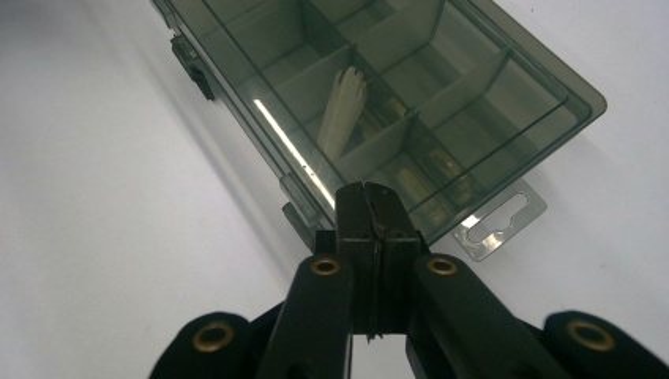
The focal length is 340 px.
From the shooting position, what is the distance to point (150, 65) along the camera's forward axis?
0.732 ft

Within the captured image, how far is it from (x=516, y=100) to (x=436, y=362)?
16.0cm

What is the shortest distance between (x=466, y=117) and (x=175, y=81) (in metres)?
0.181

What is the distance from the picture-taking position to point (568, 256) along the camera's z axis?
0.174 m

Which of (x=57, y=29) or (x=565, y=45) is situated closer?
(x=565, y=45)

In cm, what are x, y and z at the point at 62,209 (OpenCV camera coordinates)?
(-15.5, 1.1, 19.4)

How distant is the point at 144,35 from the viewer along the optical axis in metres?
0.232

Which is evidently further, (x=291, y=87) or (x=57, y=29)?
(x=57, y=29)

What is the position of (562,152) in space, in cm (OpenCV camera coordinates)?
(12.8, -2.1, 19.1)

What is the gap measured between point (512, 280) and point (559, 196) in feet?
0.177

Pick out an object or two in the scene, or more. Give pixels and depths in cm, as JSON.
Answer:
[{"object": "pale strip", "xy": [340, 112], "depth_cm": 17.4}]

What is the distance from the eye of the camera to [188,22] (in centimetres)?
17.1

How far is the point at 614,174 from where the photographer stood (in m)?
0.186

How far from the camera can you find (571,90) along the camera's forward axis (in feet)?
0.501

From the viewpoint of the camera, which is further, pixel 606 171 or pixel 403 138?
pixel 606 171

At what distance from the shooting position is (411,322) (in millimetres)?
75

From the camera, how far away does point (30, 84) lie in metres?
0.222
